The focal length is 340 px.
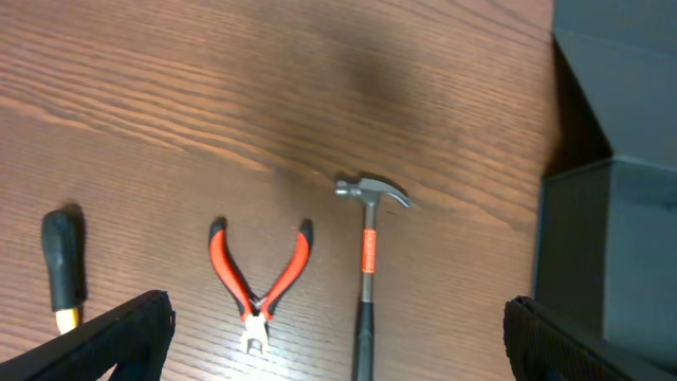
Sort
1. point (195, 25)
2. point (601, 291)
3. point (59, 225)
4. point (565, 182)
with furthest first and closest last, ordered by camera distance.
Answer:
point (195, 25) > point (565, 182) > point (59, 225) > point (601, 291)

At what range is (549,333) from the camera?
0.08m

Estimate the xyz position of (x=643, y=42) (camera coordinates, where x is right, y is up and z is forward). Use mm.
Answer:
(322, 158, 362)

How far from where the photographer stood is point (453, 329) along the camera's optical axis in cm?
29.3

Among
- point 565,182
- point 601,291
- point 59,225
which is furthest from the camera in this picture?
point 565,182

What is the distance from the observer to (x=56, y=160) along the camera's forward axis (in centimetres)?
28.7

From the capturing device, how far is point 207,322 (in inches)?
10.84

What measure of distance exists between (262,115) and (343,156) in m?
0.08

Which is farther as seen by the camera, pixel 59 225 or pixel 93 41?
pixel 93 41

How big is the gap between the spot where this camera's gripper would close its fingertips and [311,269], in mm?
200

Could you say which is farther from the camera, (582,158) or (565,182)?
(582,158)

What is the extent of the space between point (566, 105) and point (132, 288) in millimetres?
433

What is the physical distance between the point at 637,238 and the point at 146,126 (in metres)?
0.39

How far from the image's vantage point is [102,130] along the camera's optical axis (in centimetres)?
29.5

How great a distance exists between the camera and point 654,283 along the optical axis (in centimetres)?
23.4

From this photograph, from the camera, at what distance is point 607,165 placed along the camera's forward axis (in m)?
0.25

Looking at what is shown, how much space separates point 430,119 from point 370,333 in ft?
0.65

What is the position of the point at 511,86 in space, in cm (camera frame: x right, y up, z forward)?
(17.0, 10.4, 34.0)

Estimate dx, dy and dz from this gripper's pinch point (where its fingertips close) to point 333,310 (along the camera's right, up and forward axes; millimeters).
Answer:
(-5, -66, 191)

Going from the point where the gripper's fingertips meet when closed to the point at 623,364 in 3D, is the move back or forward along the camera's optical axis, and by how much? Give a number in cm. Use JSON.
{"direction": "back", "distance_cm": 3.5}

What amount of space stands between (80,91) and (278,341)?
0.28 metres

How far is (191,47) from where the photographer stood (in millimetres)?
316

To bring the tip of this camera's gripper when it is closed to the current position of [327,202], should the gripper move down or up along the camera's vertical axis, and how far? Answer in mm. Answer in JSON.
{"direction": "up", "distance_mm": 24}

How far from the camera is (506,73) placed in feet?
1.12

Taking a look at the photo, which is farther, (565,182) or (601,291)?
(565,182)

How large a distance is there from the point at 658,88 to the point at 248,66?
40.2 cm

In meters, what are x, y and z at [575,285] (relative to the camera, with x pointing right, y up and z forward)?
(0.179, -0.072, 0.259)
